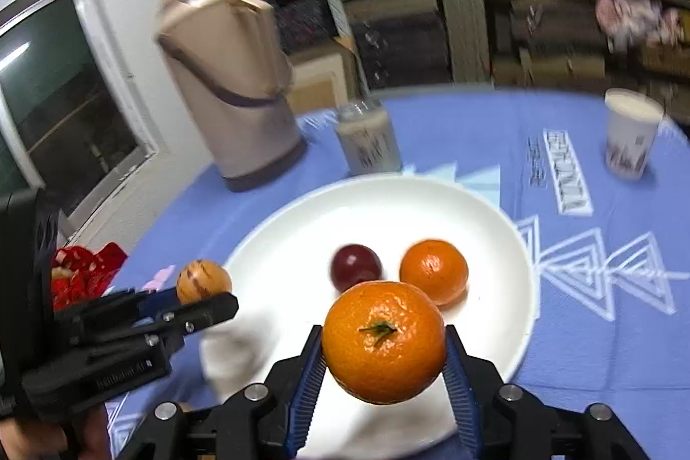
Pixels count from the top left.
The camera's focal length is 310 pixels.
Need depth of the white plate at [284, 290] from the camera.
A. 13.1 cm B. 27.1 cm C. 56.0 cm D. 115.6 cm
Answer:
B.
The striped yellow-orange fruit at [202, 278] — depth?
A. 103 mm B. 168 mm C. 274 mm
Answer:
B.
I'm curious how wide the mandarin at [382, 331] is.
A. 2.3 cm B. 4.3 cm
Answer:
B.
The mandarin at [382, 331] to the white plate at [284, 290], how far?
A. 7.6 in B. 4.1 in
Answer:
A.
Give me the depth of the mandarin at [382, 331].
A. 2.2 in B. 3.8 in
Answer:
B.
